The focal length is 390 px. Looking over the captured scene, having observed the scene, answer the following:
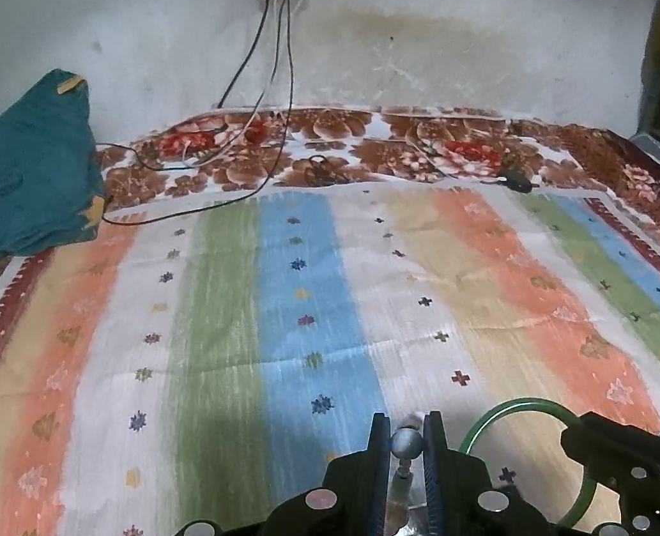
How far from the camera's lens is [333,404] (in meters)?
0.352

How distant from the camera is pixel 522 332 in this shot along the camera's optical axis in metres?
0.414

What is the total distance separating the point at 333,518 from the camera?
0.227ft

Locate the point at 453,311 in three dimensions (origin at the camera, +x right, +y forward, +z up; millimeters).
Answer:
(146, 447, -50)

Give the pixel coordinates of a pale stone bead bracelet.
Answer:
[406,444]

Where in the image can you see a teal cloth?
(29, 178)

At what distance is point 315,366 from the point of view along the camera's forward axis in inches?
15.41

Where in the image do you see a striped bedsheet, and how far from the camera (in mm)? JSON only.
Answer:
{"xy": [303, 325], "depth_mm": 440}

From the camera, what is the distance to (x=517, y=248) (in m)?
0.575

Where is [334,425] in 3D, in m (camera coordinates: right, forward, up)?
(0.001, 0.333, -0.140)

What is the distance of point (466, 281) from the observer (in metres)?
0.498

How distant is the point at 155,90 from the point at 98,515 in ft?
3.053

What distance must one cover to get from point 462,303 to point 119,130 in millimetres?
949

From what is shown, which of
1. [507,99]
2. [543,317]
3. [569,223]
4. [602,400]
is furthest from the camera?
[507,99]

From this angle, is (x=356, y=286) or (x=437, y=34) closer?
(x=356, y=286)

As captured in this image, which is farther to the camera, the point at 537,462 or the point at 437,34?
the point at 437,34

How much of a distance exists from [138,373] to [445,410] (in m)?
0.320

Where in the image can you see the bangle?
(501, 411)

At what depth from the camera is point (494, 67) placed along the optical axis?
91.2cm

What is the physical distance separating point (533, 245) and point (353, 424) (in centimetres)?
44.2

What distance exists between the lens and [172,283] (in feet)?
1.659
